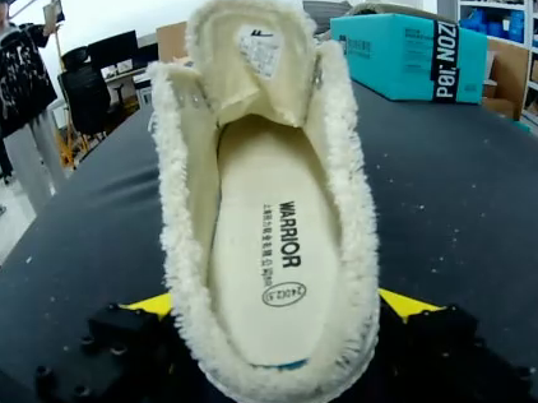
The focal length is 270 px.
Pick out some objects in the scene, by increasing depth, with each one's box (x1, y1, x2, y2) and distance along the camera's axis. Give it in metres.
- teal cardboard box: [330, 14, 487, 103], 0.350 m
- brown cardboard box: [156, 22, 187, 62], 1.427 m
- black office chair: [59, 47, 126, 136], 1.781 m
- black computer monitor: [87, 31, 138, 70], 2.251 m

